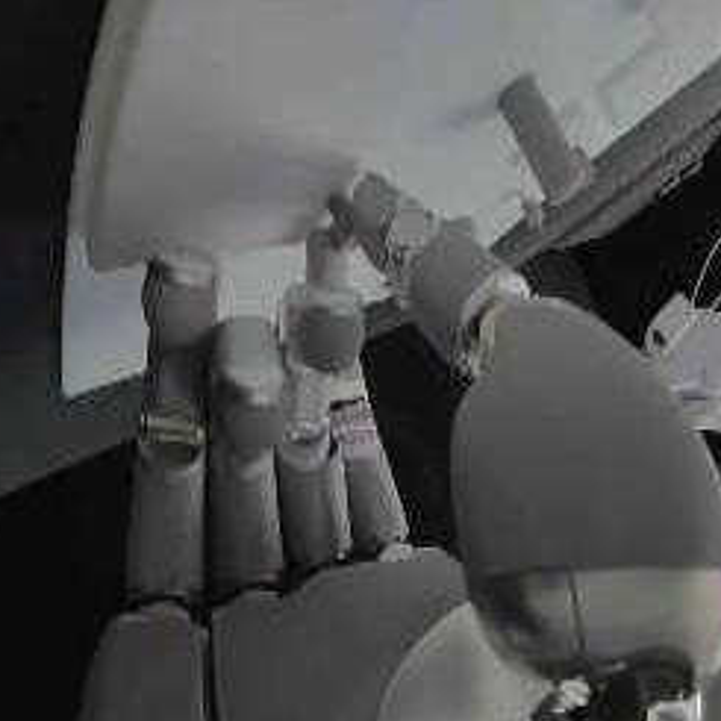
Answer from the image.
Out of the spot at pixel <684, 313> and the spot at pixel <319, 104>, which is closer in?
Answer: The spot at pixel <319, 104>
depth from camera for the spot at pixel <510, 51>
Answer: Roughly 10.9 centimeters
Work out which of the spot at pixel <130, 354> and the spot at pixel <236, 142> is closer to the camera.
Answer: The spot at pixel <236, 142>
